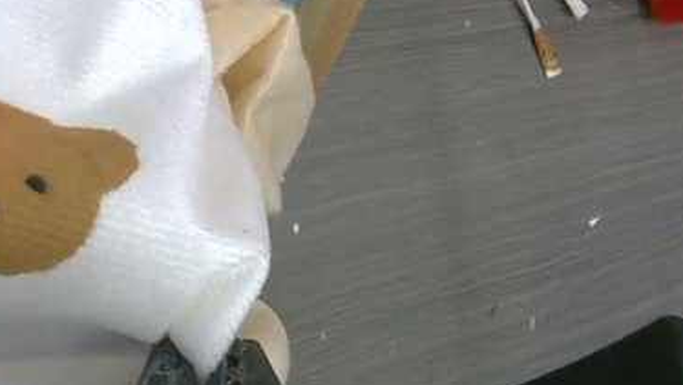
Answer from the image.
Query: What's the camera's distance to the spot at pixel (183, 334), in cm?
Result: The camera is 13.0 cm from the spot at pixel (183, 334).
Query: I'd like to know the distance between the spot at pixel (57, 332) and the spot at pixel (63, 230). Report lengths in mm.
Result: Close to 24 mm.
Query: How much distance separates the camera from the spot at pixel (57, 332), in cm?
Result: The spot at pixel (57, 332) sits about 14.0 cm away.
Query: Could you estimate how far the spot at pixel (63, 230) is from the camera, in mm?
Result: 128 mm or so.
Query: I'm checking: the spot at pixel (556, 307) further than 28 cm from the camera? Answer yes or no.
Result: Yes.
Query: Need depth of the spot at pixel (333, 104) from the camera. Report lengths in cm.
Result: The camera is 44.8 cm from the spot at pixel (333, 104).
